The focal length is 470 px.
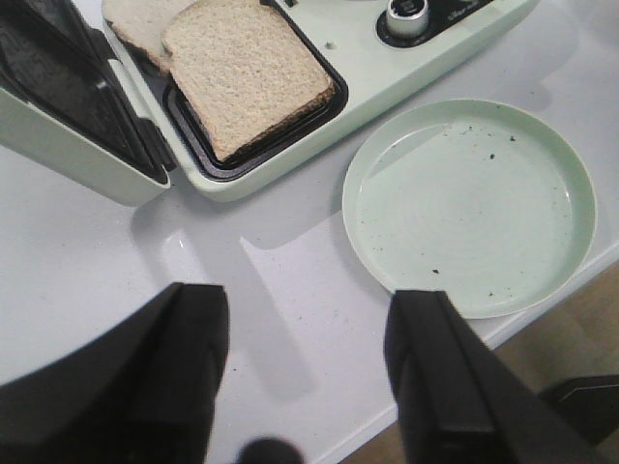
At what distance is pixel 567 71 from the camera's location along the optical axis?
0.416 meters

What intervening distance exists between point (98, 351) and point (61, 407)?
1.5 cm

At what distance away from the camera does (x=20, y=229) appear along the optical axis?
455 mm

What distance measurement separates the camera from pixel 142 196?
319 mm

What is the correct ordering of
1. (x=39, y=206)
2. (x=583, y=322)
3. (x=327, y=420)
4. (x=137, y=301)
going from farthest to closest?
(x=583, y=322)
(x=39, y=206)
(x=137, y=301)
(x=327, y=420)

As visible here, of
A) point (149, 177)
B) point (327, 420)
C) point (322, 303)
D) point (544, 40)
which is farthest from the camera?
point (544, 40)

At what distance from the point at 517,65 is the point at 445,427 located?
1.391ft

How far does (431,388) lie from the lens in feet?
0.268

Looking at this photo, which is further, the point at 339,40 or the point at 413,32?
the point at 339,40

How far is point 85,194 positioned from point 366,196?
0.269 meters

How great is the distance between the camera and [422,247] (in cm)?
37.1

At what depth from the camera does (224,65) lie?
39.1cm

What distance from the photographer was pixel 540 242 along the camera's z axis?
35.6cm

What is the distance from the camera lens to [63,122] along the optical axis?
24.5 centimetres

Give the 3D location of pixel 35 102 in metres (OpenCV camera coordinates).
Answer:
(-0.133, -0.052, 0.231)

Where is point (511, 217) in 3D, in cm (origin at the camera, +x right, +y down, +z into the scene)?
(15.5, 0.6, 36.7)

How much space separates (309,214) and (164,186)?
12.8 centimetres

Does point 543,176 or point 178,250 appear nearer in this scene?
point 543,176

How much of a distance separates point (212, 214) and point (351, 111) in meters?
0.153

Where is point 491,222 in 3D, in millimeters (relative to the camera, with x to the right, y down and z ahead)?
(140, 10, 369)

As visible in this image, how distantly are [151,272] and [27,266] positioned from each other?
0.123m

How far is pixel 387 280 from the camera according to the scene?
0.358 meters
